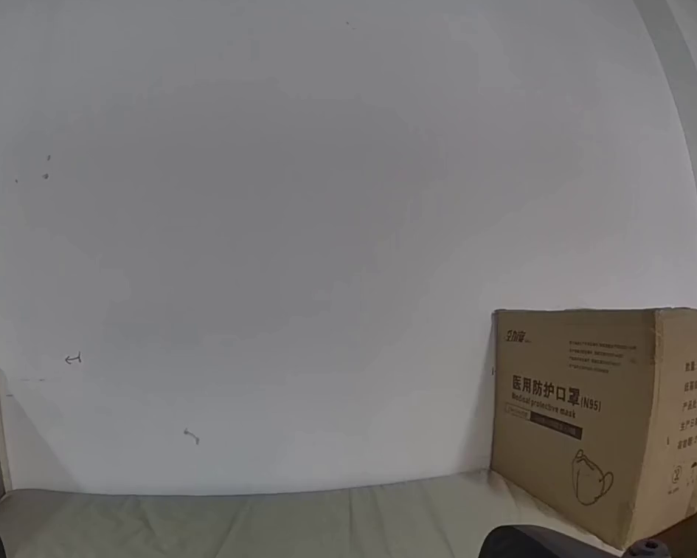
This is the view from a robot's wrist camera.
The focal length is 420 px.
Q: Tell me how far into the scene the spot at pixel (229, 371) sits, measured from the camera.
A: It's roughly 107.3 cm from the lens.
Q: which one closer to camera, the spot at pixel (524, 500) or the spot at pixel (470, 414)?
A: the spot at pixel (524, 500)
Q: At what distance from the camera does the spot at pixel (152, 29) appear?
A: Roughly 110.4 cm.
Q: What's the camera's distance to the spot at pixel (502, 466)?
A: Estimated at 118.0 cm.
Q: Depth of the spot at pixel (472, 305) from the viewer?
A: It's about 127.6 cm away.
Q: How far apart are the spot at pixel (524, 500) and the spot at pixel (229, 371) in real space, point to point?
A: It's about 87.5 cm.
